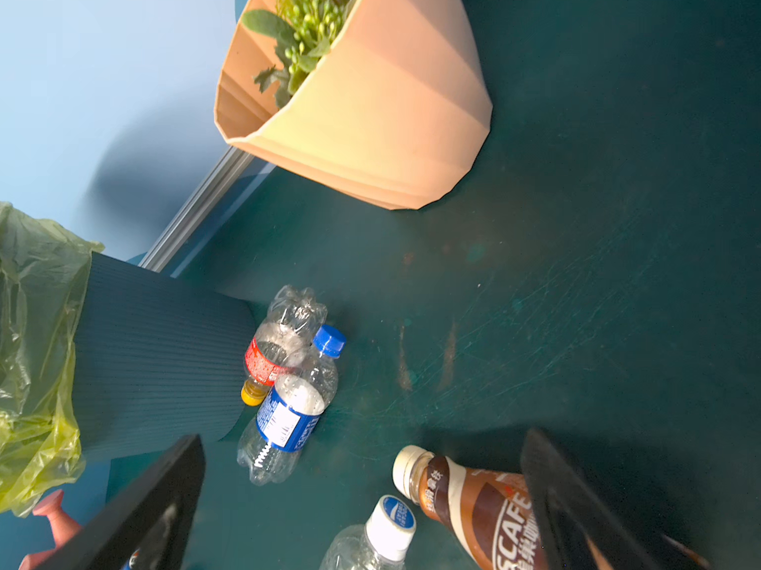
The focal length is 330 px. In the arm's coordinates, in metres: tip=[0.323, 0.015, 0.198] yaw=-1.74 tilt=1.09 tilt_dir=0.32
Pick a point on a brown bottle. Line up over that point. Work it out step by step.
Brown bottle: pixel (480, 501)
Spot straight below the gripper: (539, 431)
Gap right in the image ≈ -0.027 m
Gap up in the image ≈ -0.033 m
Image right, in the arm's axes = (cos(yaw), sin(yaw)) = (cos(-1.74), sin(-1.74)) = (-0.168, -0.986)
Image up, in the arm's axes = (-sin(yaw), cos(yaw)) = (0.986, -0.168)
Move = gap right × image right + gap up × image up = -0.027 × (-0.168, -0.986) + (-0.033) × (0.986, -0.168) = (-0.028, 0.032) m
Goal = tip + move = (0.323, 0.015) + (-0.028, 0.032) = (0.295, 0.047) m
Distance to move = √((-0.028)² + 0.032²) = 0.043 m
Lined up before moving (within 0.02 m)? 0.043 ≥ 0.02, so no
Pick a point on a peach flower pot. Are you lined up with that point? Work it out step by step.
Peach flower pot: pixel (380, 128)
Spot straight below the gripper: (539, 431)
Gap right in the image ≈ -0.026 m
Gap up in the image ≈ 0.173 m
Image right, in the arm's axes = (cos(yaw), sin(yaw)) = (cos(-1.74), sin(-1.74)) = (-0.168, -0.986)
Image up, in the arm's axes = (-sin(yaw), cos(yaw)) = (0.986, -0.168)
Move = gap right × image right + gap up × image up = -0.026 × (-0.168, -0.986) + 0.173 × (0.986, -0.168) = (0.175, -0.003) m
Goal = tip + move = (0.323, 0.015) + (0.175, -0.003) = (0.498, 0.012) m
Distance to move = √(0.175² + (-0.003)²) = 0.175 m
Lined up (within 0.02 m)? 0.175 ≥ 0.02, so no
